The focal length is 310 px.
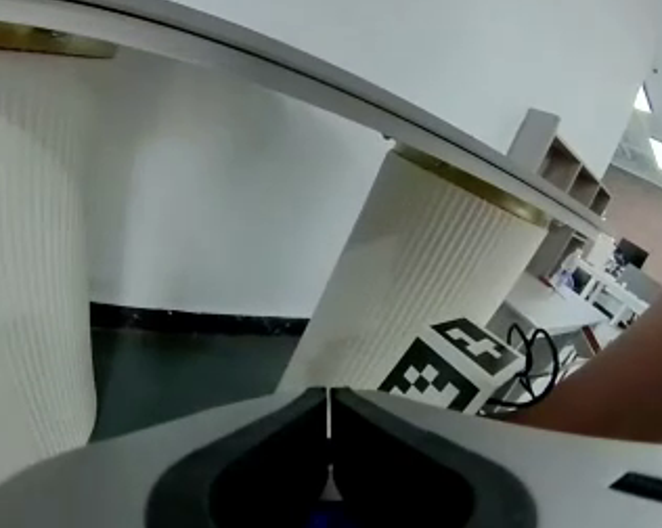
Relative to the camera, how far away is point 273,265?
0.871m

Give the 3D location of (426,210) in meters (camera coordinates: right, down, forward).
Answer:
(0.131, -0.072, 0.420)

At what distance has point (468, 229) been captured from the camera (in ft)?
1.336

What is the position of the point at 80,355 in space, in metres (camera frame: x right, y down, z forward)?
(-0.415, 0.161, 0.441)

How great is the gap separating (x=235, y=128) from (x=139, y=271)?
0.428 m

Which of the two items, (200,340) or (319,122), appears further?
(200,340)

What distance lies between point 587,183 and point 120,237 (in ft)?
5.682

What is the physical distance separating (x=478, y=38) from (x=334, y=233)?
68.7 cm

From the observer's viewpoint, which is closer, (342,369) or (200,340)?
(342,369)

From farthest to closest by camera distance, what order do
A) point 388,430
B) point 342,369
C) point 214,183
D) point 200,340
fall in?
point 200,340
point 214,183
point 342,369
point 388,430

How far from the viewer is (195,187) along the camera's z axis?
66.3 centimetres

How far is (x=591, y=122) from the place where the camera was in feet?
3.595

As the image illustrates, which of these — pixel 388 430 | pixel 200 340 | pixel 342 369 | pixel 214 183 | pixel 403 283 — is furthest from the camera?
pixel 200 340

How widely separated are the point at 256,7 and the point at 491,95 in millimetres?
712

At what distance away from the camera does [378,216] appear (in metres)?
0.475

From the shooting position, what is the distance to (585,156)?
3.922ft

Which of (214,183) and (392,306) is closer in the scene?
(392,306)

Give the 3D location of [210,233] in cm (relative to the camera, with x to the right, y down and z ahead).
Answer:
(-29.6, -7.2, 74.2)

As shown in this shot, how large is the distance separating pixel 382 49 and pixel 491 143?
1.667ft

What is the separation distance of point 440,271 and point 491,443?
15.46 inches

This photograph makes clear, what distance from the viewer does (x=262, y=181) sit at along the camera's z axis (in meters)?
0.718

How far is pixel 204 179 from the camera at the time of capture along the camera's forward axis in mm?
659

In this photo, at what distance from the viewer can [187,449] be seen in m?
0.070
